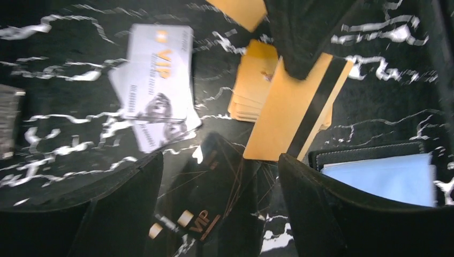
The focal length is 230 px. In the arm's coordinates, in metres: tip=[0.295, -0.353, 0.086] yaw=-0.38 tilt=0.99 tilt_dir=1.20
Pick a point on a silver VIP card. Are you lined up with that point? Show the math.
Silver VIP card: at (159, 47)
Going straight down, the gripper lands at: (220, 157)
Gap right in the image ≈ -0.055 m
Gap up in the image ≈ 0.098 m
Image right, in the arm's axes = (cos(yaw), sin(yaw)) = (cos(-0.38), sin(-0.38)) = (0.929, -0.371)
Image up, in the arm's axes = (-sin(yaw), cos(yaw)) = (0.371, 0.929)
Move = gap right × image right + gap up × image up = -0.055 × (0.929, -0.371) + 0.098 × (0.371, 0.929) = (-0.015, 0.111) m
Target = tip + move = (0.295, -0.353) + (-0.015, 0.111) = (0.280, -0.242) m
Length of the move = √((-0.015)² + 0.111²) = 0.112 m
Lined up (within 0.02 m)? 0.112 ≥ 0.02, so no
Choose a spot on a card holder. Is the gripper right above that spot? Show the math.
Card holder: at (352, 153)
Going straight down, the gripper lands at: (220, 157)
Gap right in the image ≈ 0.125 m
Gap up in the image ≈ 0.003 m
Image right, in the arm's axes = (cos(yaw), sin(yaw)) = (cos(-0.38), sin(-0.38)) = (0.929, -0.371)
Image up, in the arm's axes = (-sin(yaw), cos(yaw)) = (0.371, 0.929)
Move = gap right × image right + gap up × image up = 0.125 × (0.929, -0.371) + 0.003 × (0.371, 0.929) = (0.117, -0.044) m
Target = tip + move = (0.295, -0.353) + (0.117, -0.044) = (0.412, -0.397) m
Length of the move = √(0.117² + (-0.044)²) = 0.125 m
Lined up (within 0.02 m)? 0.125 ≥ 0.02, so no
